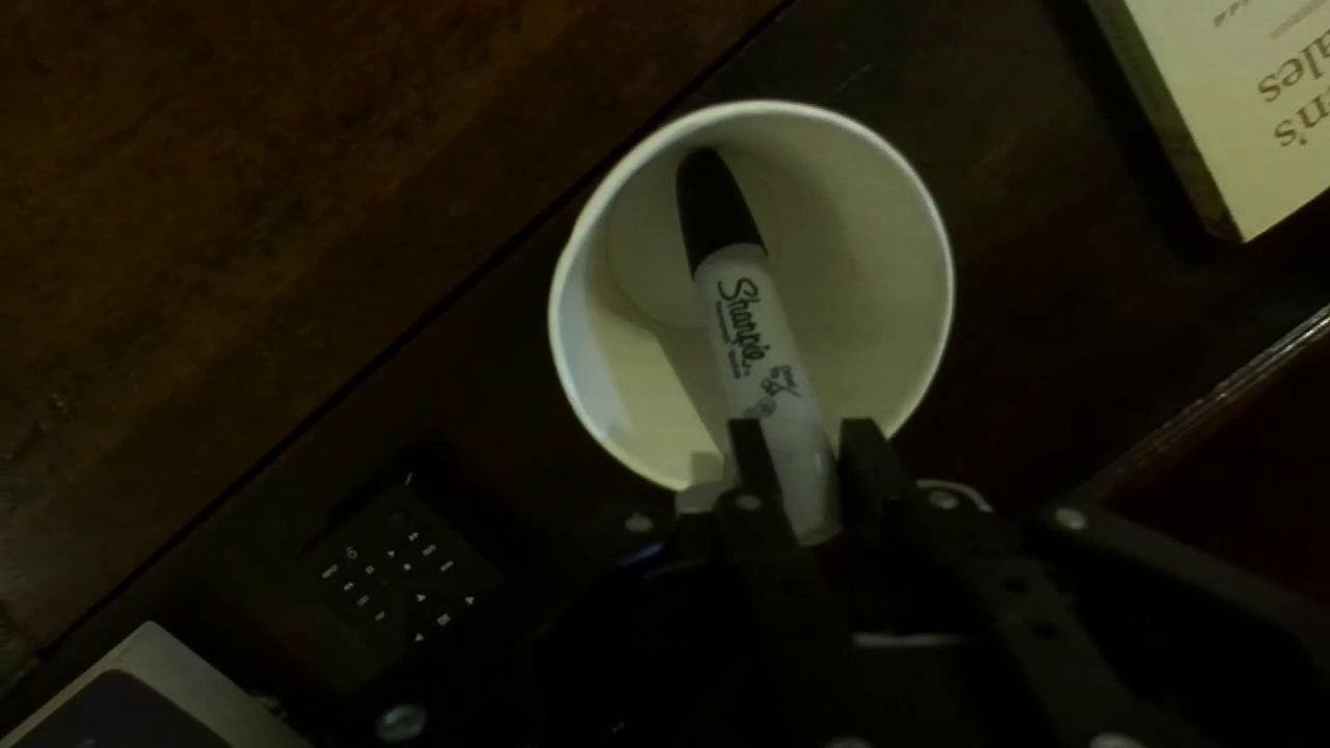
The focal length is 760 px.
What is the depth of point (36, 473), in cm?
28.0
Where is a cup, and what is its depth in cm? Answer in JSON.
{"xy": [843, 209], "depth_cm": 19.9}
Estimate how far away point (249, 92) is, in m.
0.249
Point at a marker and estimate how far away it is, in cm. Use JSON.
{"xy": [764, 375], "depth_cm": 18.4}
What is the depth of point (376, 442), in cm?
28.6
